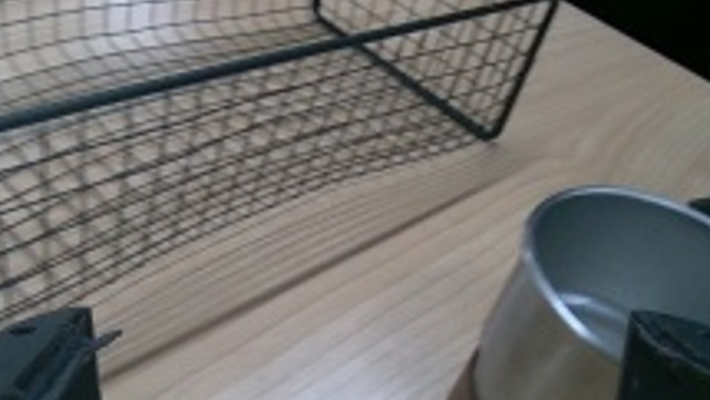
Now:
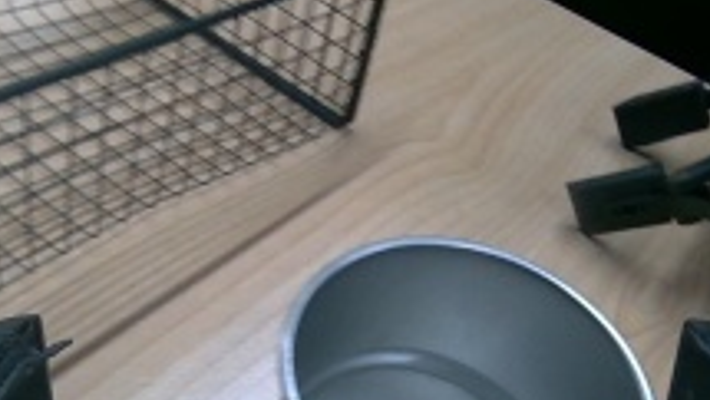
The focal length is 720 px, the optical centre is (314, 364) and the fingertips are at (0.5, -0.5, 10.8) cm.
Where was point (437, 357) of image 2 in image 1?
[605, 301]
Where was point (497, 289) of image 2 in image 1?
[670, 238]
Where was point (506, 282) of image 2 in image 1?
[679, 233]
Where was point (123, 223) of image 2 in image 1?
[292, 198]
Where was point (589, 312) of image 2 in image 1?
out of view
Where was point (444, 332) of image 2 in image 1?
[616, 276]
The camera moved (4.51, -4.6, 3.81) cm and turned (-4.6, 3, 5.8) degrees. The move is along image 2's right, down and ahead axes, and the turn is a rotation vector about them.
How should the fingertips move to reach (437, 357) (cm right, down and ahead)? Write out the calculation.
In image 1: (605, 301)
Lens distortion: small
Without the rotation = (605, 301) rotated by (4.6, -3, -5.8) degrees = (555, 217)
Disparity in y = 217 - 357 = -140 px
Pixels from centre = 217 - 364 = -147 px
Depth = (focal length * move down - pixels from centre * move ahead) / disparity = (720 * (-4.6) - (-147) * 3.81) / (-140) = (-3312 - (-560.07)) / (-140) = -2751.93 / (-140) = 19.7 cm
Right of the camera = (x - centre x) * depth / focal length = (437 - 314) * 19.7 / 720 = 3.4 cm
Down from the camera = (y - centre y) * depth / focal length = (357 - 364) * 19.7 / 720 = -0.2 cm
Offset = (right, down, depth) - fingertips = (3.4, -0.2, 19.7) - (0.5, -0.5, 10.8) = (2.9, 0.3, 8.9) cm
Between the fingers? no
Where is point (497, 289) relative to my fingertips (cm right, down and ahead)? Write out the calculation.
In image 1: (670, 238)
Lens distortion: small
Without the rotation = (670, 238) rotated by (4.6, -3, -5.8) degrees = (613, 148)
Disparity in y = 148 - 289 = -141 px
Pixels from centre = 148 - 364 = -216 px
Depth = (focal length * move down - pixels from centre * move ahead) / disparity = (720 * (-4.6) - (-216) * 3.81) / (-141) = (-3312 - (-822.96)) / (-141) = -2489.04 / (-141) = 17.7 cm
Right of the camera = (x - centre x) * depth / focal length = (497 - 314) * 17.7 / 720 = 4.5 cm
Down from the camera = (y - centre y) * depth / focal length = (289 - 364) * 17.7 / 720 = -1.8 cm
Offset = (right, down, depth) - fingertips = (4.5, -1.8, 17.7) - (0.5, -0.5, 10.8) = (4.0, -1.3, 6.9) cm
Between the fingers? no
